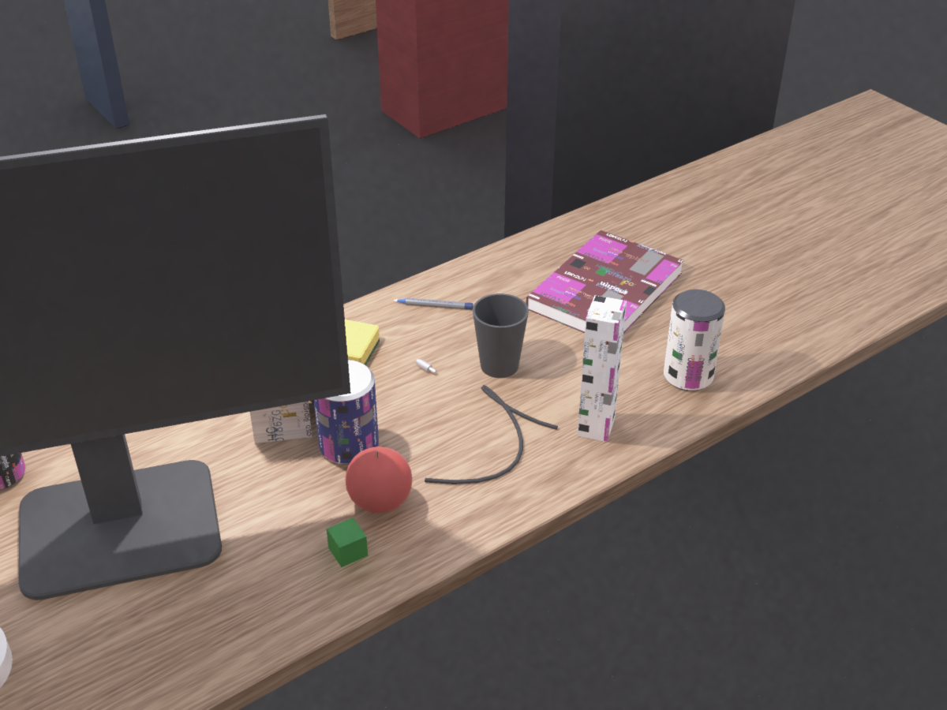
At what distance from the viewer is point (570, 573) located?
2438 mm

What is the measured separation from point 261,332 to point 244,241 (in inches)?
4.54

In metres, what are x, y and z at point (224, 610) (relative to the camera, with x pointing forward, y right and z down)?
(1.309, -0.268, 0.275)

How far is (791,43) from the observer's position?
14.203 ft

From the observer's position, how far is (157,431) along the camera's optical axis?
1.53 m

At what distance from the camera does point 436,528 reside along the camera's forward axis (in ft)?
4.60

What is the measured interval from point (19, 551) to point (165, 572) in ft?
0.56

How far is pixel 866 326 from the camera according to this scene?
1693mm

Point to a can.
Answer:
(349, 418)

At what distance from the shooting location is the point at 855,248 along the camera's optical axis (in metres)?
1.84

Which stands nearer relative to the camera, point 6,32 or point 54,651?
point 54,651

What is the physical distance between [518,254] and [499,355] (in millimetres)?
298

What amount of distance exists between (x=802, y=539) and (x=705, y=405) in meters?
1.07

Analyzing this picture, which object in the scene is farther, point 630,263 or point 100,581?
point 630,263

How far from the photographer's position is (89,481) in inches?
53.21

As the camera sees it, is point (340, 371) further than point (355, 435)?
No

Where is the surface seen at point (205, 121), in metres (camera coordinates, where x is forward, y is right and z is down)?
(3.888, -0.856, -0.748)

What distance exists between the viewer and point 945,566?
8.048ft
